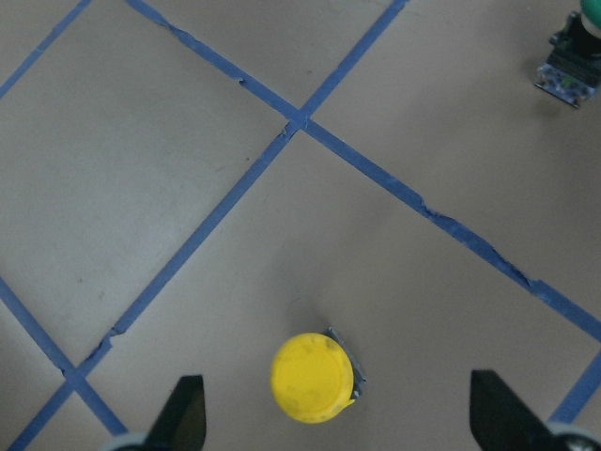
Please verify whether the lens is less than 0.15 meters from the point at column 402, row 47. Nope.
Give me the range from the camera to the point at column 264, row 64. (in m) 0.333
Distance of the point at column 150, row 311 from the lens, in m? 0.303
distance camera the point at column 398, row 259
(in m) 0.276
please estimate depth for the point at column 332, row 381
(in m) 0.192
How far is the point at column 402, row 47 away from the point at column 398, row 259, in m? 0.154
